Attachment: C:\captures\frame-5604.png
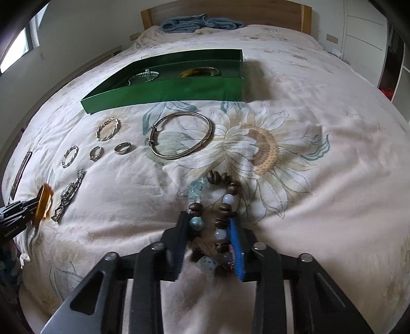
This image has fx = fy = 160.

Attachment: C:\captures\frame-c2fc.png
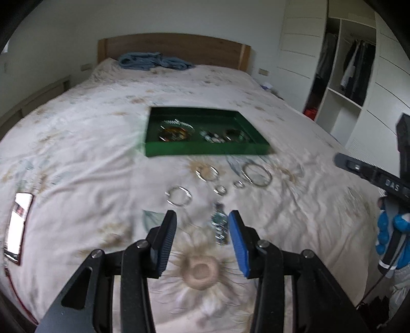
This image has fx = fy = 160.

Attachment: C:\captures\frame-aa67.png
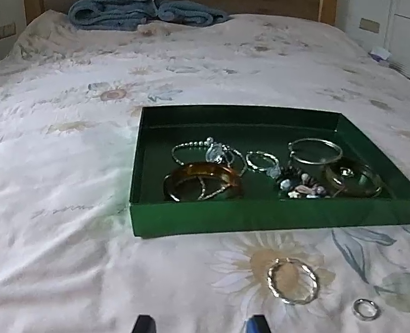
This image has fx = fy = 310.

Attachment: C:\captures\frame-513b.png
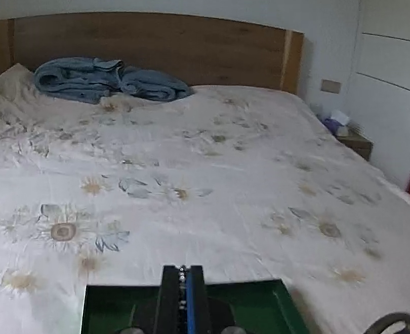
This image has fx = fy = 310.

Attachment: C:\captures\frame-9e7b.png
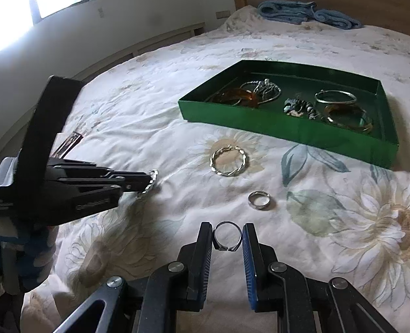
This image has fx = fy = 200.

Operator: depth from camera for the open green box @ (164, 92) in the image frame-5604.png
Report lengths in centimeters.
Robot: About 19.2 cm.
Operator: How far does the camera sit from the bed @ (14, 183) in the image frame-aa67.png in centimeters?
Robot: About 32.2 cm.
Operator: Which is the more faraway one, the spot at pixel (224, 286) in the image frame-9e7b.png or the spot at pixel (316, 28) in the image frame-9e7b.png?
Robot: The spot at pixel (316, 28) in the image frame-9e7b.png.
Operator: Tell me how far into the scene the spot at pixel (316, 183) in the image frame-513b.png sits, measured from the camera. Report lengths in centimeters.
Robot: About 89.3 cm.
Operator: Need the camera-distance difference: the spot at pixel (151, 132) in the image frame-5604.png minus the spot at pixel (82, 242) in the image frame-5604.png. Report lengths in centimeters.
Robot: About 6.9 cm.
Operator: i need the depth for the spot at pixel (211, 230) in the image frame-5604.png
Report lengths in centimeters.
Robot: About 10.1 cm.
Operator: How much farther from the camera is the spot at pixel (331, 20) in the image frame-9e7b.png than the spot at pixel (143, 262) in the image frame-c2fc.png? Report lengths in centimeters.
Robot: 83.6 cm.
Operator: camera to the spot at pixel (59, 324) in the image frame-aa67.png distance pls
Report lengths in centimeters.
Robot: About 17.6 cm.
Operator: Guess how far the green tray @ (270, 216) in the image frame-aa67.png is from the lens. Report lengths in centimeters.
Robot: About 25.9 cm.
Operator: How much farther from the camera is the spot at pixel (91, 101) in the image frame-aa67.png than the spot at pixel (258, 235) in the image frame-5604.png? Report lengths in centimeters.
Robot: 45.6 cm.
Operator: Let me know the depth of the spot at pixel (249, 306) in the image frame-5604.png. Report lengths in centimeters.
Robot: About 6.9 cm.
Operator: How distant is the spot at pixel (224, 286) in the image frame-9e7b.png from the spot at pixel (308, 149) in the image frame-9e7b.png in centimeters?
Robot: About 16.7 cm.
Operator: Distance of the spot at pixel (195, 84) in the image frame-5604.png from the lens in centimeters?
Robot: About 17.7 cm.
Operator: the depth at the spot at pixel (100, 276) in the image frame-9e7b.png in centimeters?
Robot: About 15.2 cm.
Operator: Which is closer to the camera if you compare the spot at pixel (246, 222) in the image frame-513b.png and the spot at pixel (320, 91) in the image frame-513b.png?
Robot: The spot at pixel (246, 222) in the image frame-513b.png.
